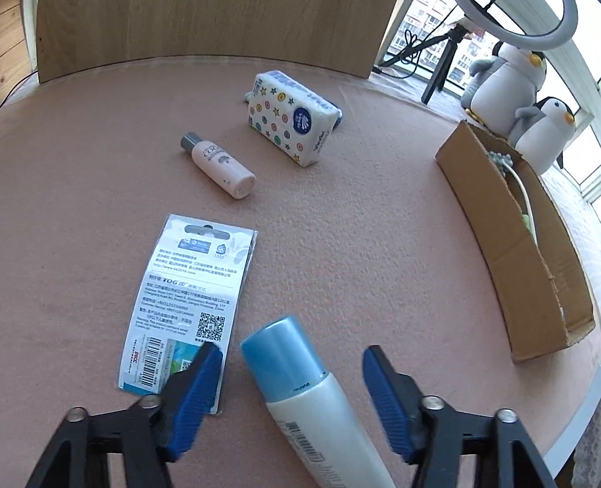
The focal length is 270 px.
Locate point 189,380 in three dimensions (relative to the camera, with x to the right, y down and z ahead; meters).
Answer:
(-0.038, 0.046, 0.079)

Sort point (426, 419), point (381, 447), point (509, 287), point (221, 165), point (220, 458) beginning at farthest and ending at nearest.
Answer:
point (509, 287) → point (221, 165) → point (381, 447) → point (220, 458) → point (426, 419)

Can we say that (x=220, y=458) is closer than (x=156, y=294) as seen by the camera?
Yes

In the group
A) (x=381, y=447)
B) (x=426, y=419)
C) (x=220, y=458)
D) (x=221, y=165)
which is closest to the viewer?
(x=426, y=419)

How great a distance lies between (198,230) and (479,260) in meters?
0.243

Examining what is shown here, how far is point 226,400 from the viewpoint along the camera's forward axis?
0.379ft

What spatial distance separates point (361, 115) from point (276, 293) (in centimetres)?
24.6

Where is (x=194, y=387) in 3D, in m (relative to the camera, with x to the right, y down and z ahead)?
(-0.036, 0.047, 0.078)

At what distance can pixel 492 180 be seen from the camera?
210 millimetres

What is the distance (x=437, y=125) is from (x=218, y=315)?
0.414 metres

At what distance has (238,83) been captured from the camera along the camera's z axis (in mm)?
270

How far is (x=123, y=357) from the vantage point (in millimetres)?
107

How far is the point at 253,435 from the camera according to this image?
0.359ft

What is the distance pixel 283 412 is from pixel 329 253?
10.6 cm

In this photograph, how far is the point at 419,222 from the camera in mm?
221

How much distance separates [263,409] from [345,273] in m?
0.097

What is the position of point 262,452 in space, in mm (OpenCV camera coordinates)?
(-18, 103, 105)

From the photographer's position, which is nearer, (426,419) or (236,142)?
(426,419)

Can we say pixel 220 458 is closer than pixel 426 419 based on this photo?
No

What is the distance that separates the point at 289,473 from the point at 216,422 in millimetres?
47

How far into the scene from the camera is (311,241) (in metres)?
0.178

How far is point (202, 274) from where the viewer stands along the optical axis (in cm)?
13.9

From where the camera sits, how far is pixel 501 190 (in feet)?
0.655
